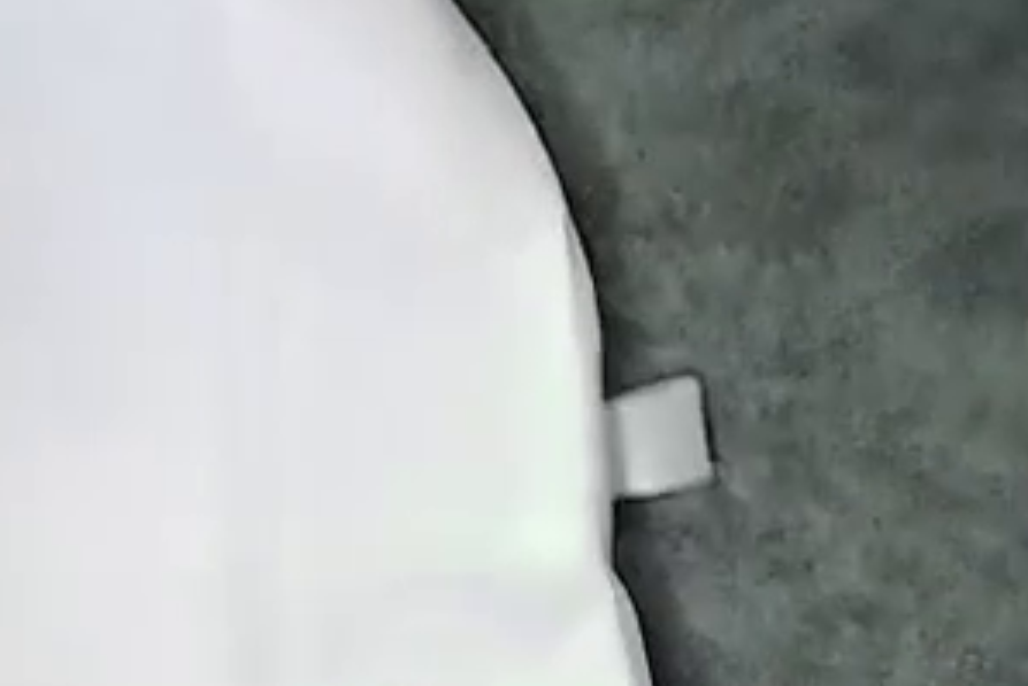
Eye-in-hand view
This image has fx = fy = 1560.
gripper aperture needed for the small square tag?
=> 1.4 centimeters
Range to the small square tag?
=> 20.9 centimeters
